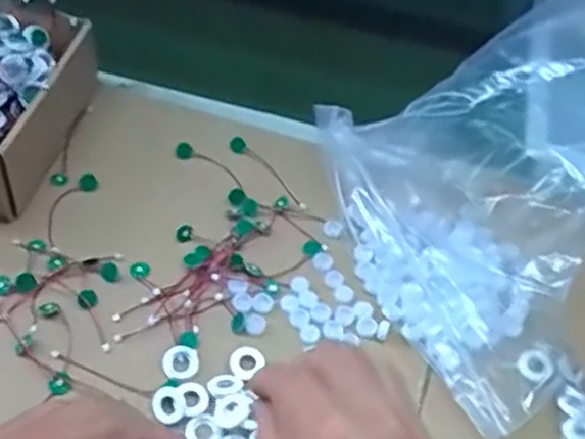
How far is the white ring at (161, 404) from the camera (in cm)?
45.7
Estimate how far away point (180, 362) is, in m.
0.474
